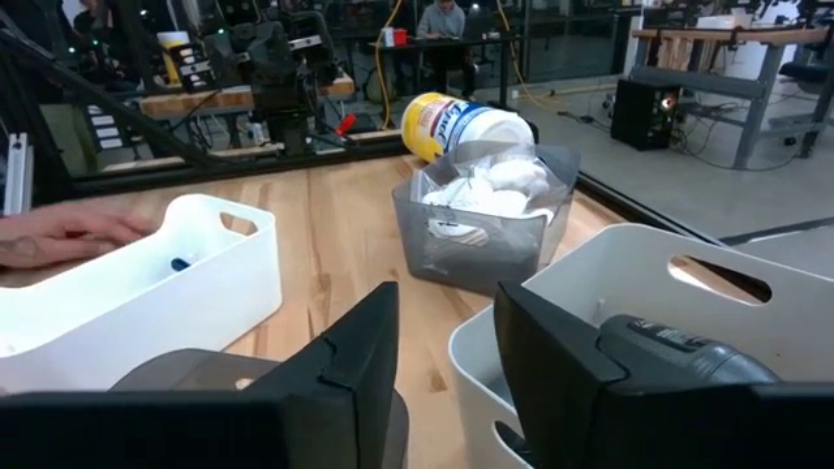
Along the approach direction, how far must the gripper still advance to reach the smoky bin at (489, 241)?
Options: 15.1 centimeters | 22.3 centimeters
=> 22.3 centimeters
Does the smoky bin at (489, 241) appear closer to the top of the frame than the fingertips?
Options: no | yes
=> yes
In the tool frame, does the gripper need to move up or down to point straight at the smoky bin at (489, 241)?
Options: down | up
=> down
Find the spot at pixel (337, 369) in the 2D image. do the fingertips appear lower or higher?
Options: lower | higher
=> higher
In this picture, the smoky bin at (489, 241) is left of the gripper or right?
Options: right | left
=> right
